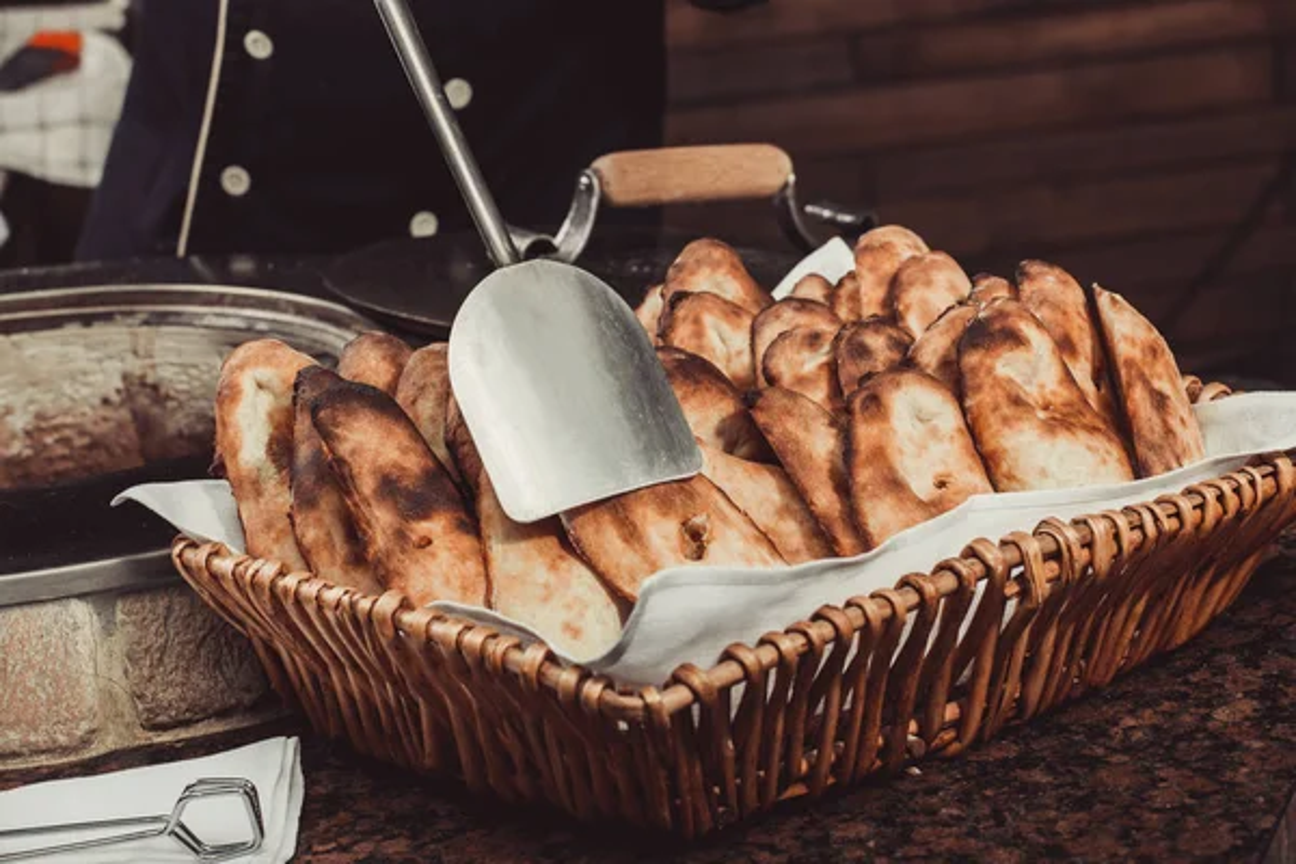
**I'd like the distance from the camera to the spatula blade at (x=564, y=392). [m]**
1.27 meters.

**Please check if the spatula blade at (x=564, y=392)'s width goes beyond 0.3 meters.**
No.

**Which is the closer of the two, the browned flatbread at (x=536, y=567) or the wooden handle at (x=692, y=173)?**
The browned flatbread.

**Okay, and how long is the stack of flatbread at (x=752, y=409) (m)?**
0.48 meters.

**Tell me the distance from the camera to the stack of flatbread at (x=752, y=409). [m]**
1.31 meters.

